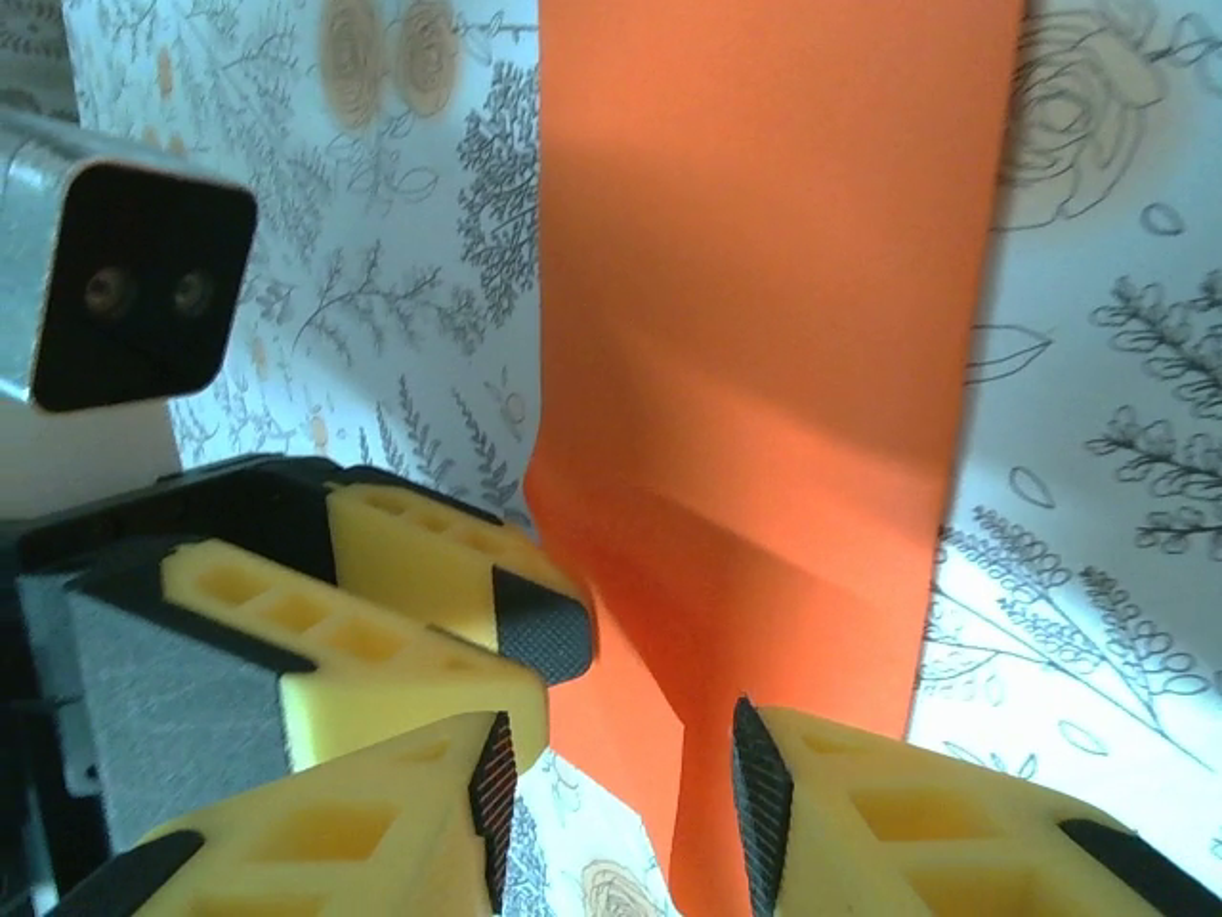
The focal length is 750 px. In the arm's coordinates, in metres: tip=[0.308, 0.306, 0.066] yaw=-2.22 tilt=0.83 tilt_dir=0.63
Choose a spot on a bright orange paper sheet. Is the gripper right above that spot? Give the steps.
Bright orange paper sheet: pixel (770, 170)
Going straight down, the gripper lands at: (844, 613)
Offset right in the picture ~ -0.017 m
Offset up in the picture ~ 0.074 m
Picture right, in the arm's axes = (cos(yaw), sin(yaw)) = (cos(-2.22), sin(-2.22)) = (-0.605, -0.797)
Picture up, in the arm's axes = (-sin(yaw), cos(yaw)) = (0.797, -0.605)
Move = offset right * picture right + offset up * picture up = -0.017 * (-0.605, -0.797) + 0.074 * (0.797, -0.605) = (0.069, -0.031) m
Target = tip + move = (0.308, 0.306) + (0.069, -0.031) = (0.377, 0.275) m
Length of the move = sqrt(0.069**2 + (-0.031)**2) = 0.076 m
Lined up (within 0.02 m)? 0.076 >= 0.02, so no
